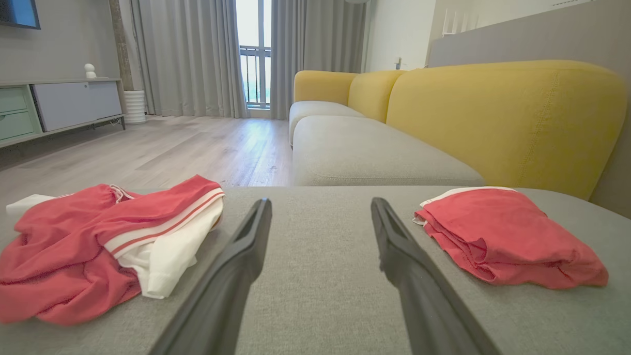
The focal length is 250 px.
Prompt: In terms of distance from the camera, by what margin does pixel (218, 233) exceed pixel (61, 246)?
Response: 9.9 centimetres

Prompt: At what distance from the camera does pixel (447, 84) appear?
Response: 106.4 centimetres

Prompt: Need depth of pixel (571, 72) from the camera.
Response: 61.9 centimetres

